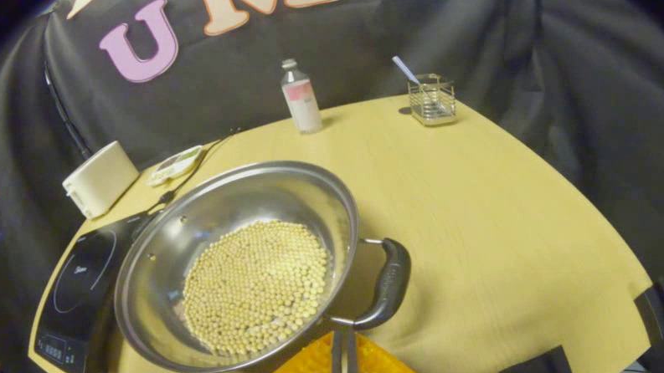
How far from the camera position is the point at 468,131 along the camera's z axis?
459mm

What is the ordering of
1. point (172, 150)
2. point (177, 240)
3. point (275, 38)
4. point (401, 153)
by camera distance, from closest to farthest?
point (177, 240), point (401, 153), point (275, 38), point (172, 150)

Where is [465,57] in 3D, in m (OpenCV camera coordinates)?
(0.368, -0.439, 0.624)

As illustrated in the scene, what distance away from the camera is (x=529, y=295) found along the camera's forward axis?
0.601ft

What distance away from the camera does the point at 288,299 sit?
0.776 ft

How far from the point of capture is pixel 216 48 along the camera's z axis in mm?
603

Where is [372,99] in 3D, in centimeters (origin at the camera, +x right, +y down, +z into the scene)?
(11.0, -28.4, 73.1)

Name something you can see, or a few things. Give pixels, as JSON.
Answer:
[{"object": "induction cooktop", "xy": [79, 288]}]

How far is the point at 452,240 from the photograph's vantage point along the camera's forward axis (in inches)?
10.47

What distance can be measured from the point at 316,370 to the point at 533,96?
971 millimetres

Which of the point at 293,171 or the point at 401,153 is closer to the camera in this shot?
the point at 293,171

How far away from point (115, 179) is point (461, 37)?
1.087 m

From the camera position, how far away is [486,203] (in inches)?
11.74

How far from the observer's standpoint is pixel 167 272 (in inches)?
10.98

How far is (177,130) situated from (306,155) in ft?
1.728

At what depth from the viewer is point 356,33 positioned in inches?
23.69

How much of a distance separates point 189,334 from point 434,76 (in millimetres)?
655

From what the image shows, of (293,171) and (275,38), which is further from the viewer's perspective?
(275,38)
